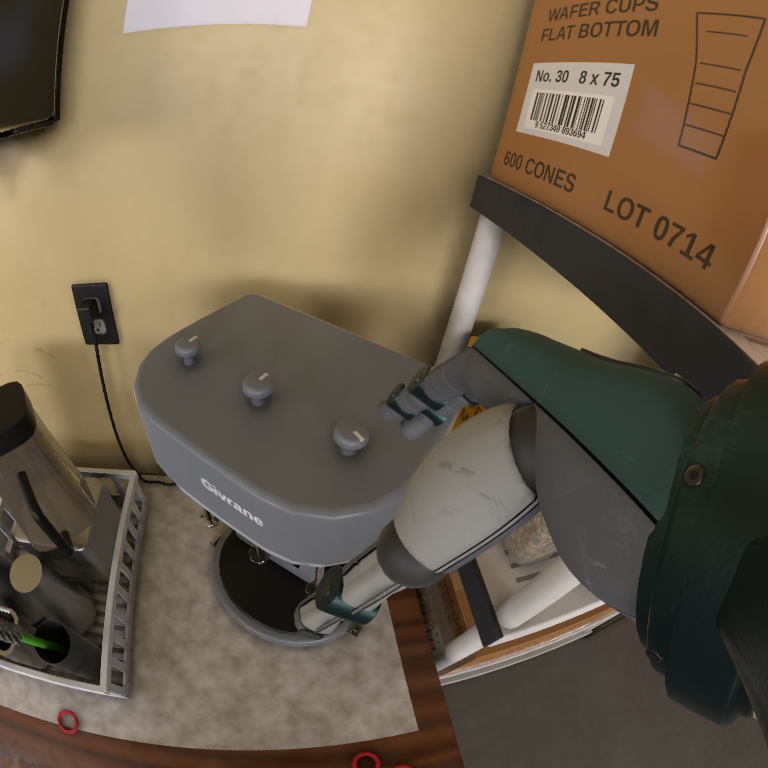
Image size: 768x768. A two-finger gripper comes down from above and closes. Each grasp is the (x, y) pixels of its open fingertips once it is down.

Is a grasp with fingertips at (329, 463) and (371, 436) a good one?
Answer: Yes

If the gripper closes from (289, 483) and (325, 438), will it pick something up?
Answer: No

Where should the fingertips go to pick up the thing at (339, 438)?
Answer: [[318, 441], [379, 452]]

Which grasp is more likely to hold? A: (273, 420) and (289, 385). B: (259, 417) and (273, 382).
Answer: B

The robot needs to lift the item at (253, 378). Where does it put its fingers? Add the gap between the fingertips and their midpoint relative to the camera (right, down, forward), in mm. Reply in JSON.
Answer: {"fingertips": [[231, 399], [286, 396]], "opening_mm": 47, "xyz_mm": [-105, 12, 314]}

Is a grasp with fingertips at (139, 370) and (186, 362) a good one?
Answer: No

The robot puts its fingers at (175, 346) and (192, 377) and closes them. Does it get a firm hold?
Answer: Yes

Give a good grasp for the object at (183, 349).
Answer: [[166, 363], [213, 354]]

